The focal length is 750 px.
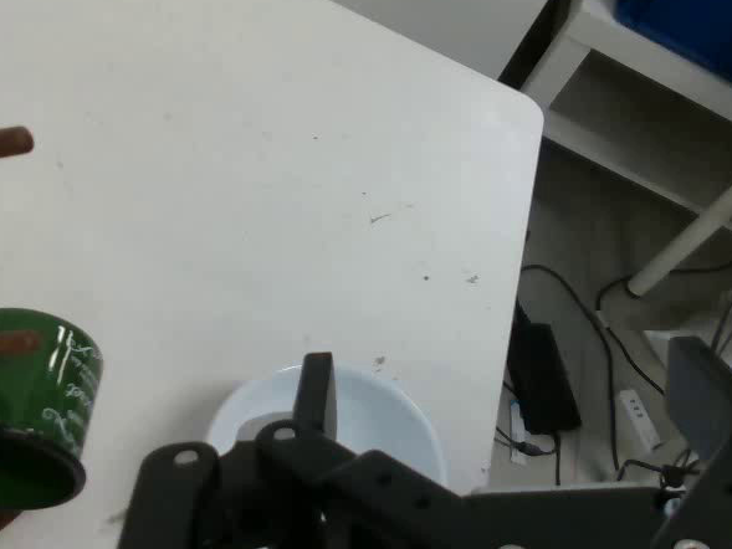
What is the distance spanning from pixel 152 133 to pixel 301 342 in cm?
22.5

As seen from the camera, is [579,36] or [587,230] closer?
[579,36]

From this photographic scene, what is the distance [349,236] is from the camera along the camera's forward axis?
671 millimetres

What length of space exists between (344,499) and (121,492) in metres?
0.418

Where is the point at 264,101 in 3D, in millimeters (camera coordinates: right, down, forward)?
(-97, -165, 720)

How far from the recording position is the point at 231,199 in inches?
25.38

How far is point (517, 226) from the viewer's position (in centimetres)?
76.1

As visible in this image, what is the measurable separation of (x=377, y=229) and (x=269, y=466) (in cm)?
56.3

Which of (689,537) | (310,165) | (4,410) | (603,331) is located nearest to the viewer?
(689,537)

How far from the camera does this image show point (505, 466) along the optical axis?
130.6 centimetres

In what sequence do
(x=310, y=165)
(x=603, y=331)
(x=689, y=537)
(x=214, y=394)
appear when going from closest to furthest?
(x=689, y=537)
(x=214, y=394)
(x=310, y=165)
(x=603, y=331)

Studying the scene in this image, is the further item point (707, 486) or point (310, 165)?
point (310, 165)

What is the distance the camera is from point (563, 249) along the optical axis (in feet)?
5.422

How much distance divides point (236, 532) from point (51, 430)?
27.3 cm

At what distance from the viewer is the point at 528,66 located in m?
1.586

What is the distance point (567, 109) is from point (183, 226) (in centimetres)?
111.7

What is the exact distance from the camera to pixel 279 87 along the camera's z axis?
737 millimetres

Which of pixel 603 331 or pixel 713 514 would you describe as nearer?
pixel 713 514

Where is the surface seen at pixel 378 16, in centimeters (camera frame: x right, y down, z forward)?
(2.1, -43.1, 126.3)

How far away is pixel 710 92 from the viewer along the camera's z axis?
1.255 m

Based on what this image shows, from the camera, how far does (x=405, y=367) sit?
620mm

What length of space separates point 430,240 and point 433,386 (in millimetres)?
152

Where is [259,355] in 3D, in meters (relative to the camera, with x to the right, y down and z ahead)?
(-0.082, 0.062, 0.575)
